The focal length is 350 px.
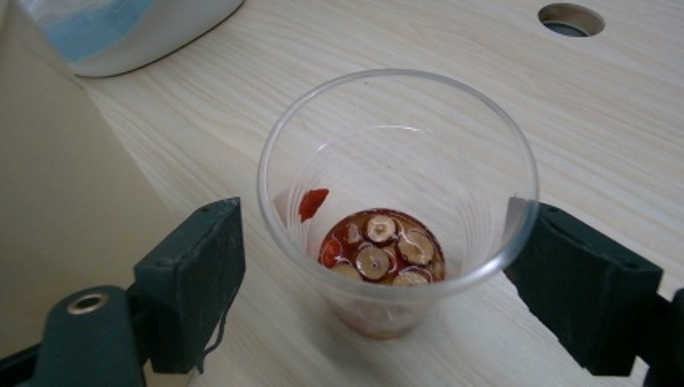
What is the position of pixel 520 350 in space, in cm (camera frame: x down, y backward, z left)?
(6.7, -14.9, -7.6)

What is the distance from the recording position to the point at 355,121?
11.9 cm

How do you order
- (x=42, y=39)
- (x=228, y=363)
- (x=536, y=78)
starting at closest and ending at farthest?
(x=42, y=39)
(x=228, y=363)
(x=536, y=78)

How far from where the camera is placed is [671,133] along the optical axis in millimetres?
213

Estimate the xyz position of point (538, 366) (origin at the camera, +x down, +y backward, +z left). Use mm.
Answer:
(73, -145, -82)

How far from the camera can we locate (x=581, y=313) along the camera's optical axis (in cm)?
7.0

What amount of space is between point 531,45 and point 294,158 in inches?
9.65

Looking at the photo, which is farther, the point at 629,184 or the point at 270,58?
the point at 270,58

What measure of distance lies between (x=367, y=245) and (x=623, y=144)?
177 millimetres

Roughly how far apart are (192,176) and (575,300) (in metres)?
0.194

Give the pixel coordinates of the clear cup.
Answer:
(396, 200)

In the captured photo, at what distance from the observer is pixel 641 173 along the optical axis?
197 mm

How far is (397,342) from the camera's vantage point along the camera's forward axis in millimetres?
152

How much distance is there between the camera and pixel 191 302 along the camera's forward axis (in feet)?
0.222

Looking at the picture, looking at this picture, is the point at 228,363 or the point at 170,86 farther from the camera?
the point at 170,86

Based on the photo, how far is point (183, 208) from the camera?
7.64 inches

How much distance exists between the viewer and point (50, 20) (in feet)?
0.671

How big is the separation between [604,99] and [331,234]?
8.27 inches
